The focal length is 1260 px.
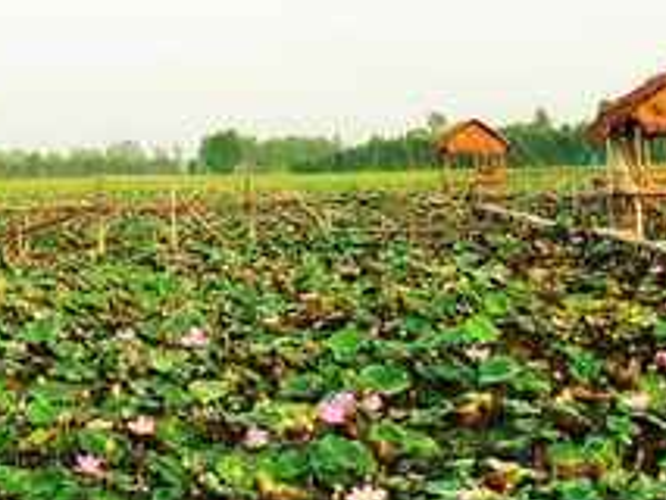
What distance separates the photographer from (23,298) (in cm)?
1245

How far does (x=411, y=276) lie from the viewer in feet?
47.6

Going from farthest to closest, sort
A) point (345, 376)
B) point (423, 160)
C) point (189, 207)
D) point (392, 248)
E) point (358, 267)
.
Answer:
1. point (423, 160)
2. point (189, 207)
3. point (392, 248)
4. point (358, 267)
5. point (345, 376)

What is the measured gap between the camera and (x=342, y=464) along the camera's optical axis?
18.7 feet

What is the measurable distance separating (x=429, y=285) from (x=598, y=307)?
2.63m

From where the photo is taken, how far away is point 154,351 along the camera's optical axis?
29.2 ft

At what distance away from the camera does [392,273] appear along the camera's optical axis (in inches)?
592

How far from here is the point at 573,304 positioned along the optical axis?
10.8m

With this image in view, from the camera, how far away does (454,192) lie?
128ft

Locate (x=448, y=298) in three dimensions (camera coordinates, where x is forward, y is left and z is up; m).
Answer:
(11.30, -0.98, -0.41)

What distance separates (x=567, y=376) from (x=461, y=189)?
3257 cm

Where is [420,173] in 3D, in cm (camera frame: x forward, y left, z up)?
(6390, -422, 386)

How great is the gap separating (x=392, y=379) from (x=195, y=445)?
4.58 ft

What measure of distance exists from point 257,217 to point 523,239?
890cm

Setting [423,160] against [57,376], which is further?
[423,160]

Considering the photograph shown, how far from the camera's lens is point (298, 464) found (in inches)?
228

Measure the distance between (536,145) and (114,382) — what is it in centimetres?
6656

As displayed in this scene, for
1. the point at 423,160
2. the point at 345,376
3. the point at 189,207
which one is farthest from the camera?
the point at 423,160

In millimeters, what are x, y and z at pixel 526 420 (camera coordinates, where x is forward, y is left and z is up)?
(6907, -993, -888)

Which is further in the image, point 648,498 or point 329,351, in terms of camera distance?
point 329,351

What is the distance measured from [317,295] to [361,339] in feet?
12.2

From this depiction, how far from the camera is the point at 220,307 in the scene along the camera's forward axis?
11780 millimetres
